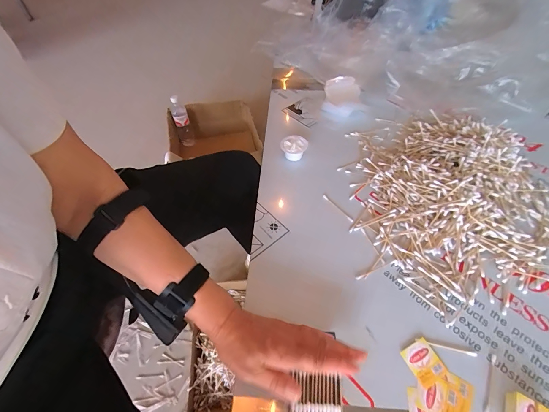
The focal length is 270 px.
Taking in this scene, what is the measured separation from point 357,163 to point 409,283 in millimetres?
243

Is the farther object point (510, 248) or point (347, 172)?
point (347, 172)

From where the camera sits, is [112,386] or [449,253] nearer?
[112,386]

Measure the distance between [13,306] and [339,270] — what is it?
35.2cm

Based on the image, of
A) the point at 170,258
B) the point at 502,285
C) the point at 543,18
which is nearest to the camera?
the point at 170,258

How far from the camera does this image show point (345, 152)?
56.5 cm

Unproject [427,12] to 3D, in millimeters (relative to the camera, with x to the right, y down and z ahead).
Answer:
(404, -511, 726)

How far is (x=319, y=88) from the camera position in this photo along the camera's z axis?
72.0 cm

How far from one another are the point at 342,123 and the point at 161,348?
75.8cm

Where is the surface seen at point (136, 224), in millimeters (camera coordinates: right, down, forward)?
(-148, 20, 294)

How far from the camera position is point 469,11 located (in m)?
0.711

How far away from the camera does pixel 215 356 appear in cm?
68.2

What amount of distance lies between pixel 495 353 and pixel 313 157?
1.364 ft

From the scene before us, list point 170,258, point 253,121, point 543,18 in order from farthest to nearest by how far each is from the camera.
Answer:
1. point 253,121
2. point 543,18
3. point 170,258

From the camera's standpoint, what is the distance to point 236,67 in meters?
1.187

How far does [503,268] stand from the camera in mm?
397

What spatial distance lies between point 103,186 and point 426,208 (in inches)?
17.61

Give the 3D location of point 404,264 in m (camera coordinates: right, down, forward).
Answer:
(0.194, 0.088, 0.410)

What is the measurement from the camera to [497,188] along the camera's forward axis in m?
0.462

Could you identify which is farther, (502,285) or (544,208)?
(544,208)

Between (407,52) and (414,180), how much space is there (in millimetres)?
460

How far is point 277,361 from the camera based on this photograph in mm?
284

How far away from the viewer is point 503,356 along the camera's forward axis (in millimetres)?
338
